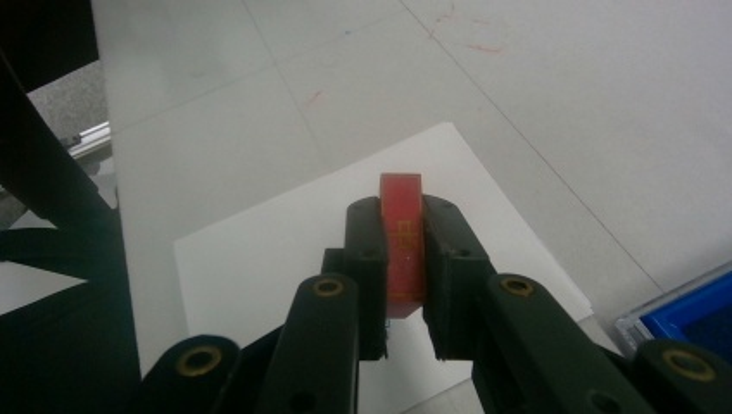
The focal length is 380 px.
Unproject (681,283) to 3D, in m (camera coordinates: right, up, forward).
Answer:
(0.121, -0.029, 0.142)

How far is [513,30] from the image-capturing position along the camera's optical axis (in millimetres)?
218

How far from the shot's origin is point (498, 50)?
0.694ft

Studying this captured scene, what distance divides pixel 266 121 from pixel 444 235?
154mm

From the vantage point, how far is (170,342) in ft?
0.516

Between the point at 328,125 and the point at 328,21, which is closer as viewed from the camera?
the point at 328,125

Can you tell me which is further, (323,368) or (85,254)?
(85,254)

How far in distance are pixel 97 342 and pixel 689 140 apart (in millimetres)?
310

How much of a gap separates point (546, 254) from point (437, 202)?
0.076 metres

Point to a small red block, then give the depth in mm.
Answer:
(401,226), 97 mm

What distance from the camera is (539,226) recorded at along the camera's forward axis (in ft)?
0.524

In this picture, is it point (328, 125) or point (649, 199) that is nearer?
point (649, 199)

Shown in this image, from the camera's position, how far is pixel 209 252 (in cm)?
17.4

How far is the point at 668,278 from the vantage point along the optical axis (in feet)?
0.471

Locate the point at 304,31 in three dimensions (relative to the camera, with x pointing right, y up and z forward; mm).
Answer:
(-38, 114, 241)

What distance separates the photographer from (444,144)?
18.6 cm

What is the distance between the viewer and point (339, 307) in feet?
0.216

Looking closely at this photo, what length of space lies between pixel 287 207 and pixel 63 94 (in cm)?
148.3
